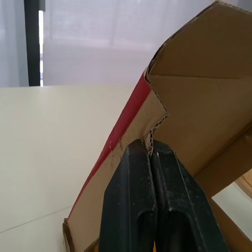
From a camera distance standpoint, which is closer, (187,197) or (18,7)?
(187,197)

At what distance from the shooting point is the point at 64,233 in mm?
220

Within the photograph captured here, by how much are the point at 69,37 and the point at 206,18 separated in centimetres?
73.9

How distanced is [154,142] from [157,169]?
1.4 cm

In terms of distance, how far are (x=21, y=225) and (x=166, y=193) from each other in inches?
9.56

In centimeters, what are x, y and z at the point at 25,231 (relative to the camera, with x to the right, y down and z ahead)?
(-11.4, 12.0, 23.4)

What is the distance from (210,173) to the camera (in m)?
0.26

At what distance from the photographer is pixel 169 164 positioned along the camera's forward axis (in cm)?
7.1

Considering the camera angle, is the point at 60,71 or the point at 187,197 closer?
the point at 187,197

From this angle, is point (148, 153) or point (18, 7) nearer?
point (148, 153)

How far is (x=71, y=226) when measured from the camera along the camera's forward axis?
0.20 m

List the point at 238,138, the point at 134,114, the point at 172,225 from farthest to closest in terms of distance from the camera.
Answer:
1. the point at 238,138
2. the point at 134,114
3. the point at 172,225

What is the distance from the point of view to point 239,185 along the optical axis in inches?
15.33

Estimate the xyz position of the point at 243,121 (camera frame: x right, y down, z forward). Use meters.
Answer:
(0.119, -0.004, 0.207)

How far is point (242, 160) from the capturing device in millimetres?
235

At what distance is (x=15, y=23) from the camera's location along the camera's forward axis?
1.979 ft

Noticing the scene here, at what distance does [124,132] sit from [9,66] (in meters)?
0.69

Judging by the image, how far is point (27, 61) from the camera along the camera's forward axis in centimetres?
67.3

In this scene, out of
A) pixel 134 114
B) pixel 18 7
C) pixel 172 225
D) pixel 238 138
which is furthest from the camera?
pixel 18 7

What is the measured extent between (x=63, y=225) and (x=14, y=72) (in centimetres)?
60.4

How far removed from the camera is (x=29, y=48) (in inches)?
25.50

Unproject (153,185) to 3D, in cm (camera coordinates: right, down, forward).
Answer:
(0.8, 1.8, 6.4)

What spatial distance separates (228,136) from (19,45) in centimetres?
66.0
